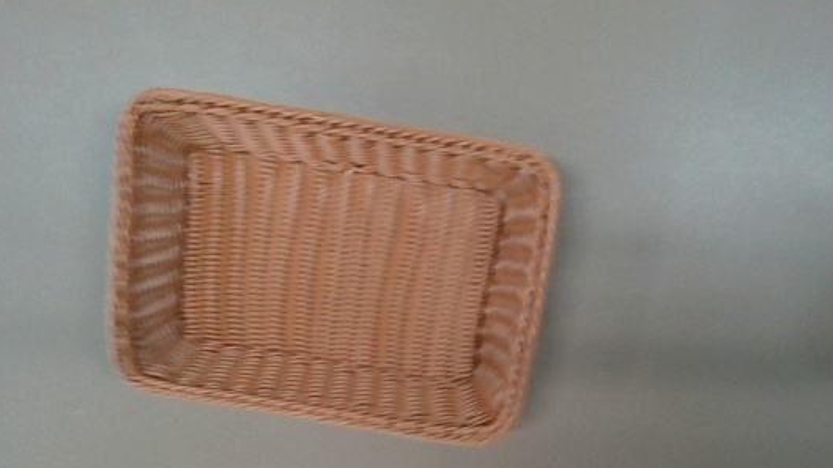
Q1. Longest side of the brown basket at x=329, y=267 — how long?
(A) 0.345 m
(B) 0.165 m
(C) 0.079 m
(D) 0.038 m
A1. A

Q2. The brown basket at x=329, y=267: how wide?
(A) 0.245 m
(B) 0.725 m
(C) 0.422 m
(D) 1.248 m
A2. A

